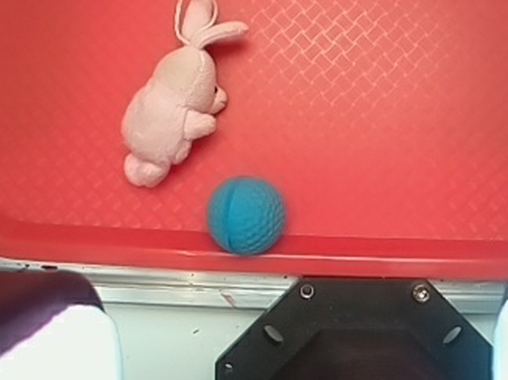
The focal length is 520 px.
How much is the width of the ball (centimetres)? A rough figure will do. Tell me briefly.
roughly 4 cm

Work out how far the bunny is from the camera's viewpoint. I need it in centimetres. A rough figure will do. Tell me briefly.
Maybe 28 cm.

Guess how far the ball is from the lens. I need it in centimetres. A rough figure will do. Tell me briefly.
Roughly 27 cm.

Between the bunny at column 173, row 112 and the ball at column 243, row 215, how far is it (centimetres)? A rough figure will do. Tell me briefly.
Looks like 7 cm.

